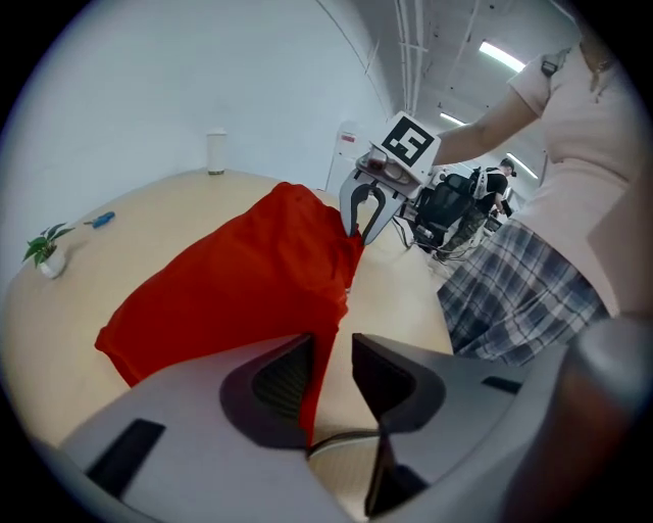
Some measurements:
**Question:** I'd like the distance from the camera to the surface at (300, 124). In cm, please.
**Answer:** 101.5 centimeters

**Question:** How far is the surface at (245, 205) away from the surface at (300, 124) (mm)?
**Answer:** 1207 millimeters

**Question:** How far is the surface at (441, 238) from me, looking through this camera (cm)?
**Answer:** 129.8 centimeters

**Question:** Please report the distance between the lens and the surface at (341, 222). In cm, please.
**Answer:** 24.3 centimeters

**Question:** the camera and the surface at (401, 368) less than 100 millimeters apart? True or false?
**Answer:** true

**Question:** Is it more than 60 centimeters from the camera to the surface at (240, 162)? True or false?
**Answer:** true

